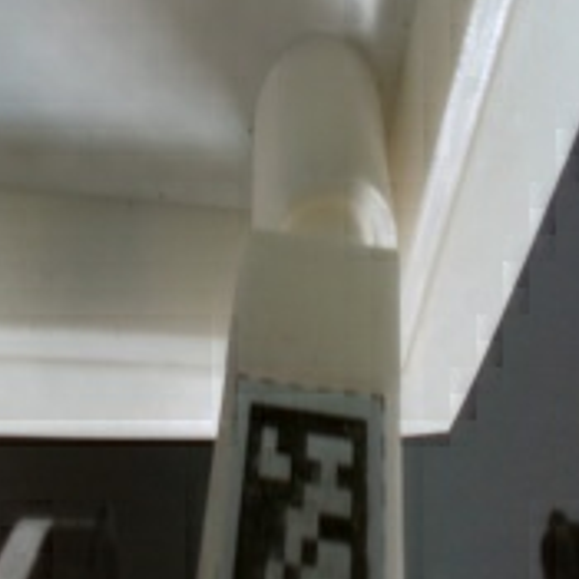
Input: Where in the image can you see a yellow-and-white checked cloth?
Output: Yellow-and-white checked cloth not visible.
Input: Is distance camera to the leg at (x=319, y=282) smaller than 19 centimetres? (yes/no)
Output: Yes.
